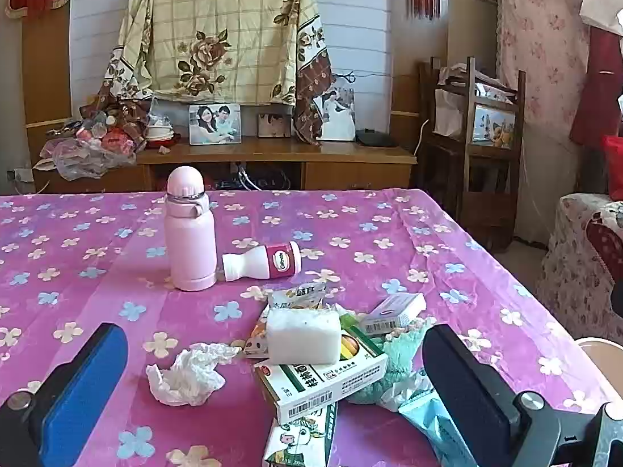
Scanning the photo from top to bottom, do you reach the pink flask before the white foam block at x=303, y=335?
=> yes
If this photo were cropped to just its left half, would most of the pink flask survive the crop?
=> yes
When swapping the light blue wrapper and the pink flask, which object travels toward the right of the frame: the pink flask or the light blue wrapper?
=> the pink flask
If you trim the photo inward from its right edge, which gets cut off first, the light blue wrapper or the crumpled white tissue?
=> the light blue wrapper
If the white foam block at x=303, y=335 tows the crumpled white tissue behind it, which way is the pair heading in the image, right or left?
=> right
